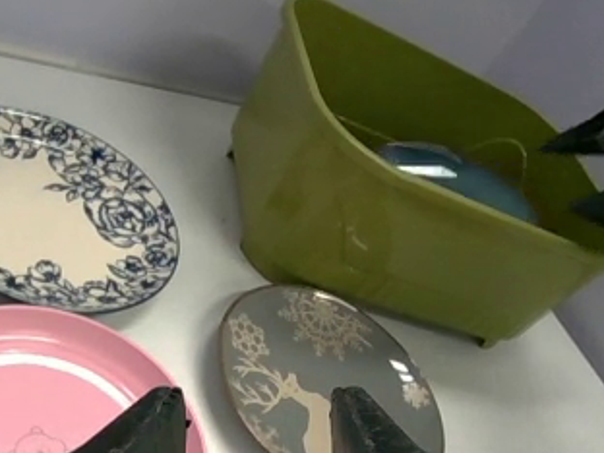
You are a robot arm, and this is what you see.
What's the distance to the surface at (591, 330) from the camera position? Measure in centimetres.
approximately 92.7 cm

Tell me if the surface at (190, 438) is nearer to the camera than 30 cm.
no

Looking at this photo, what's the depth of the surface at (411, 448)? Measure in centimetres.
approximately 10.5 cm

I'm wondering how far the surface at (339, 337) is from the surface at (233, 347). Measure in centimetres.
approximately 12.0 cm

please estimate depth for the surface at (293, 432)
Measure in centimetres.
approximately 55.1 cm

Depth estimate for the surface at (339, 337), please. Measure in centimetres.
approximately 65.8 cm

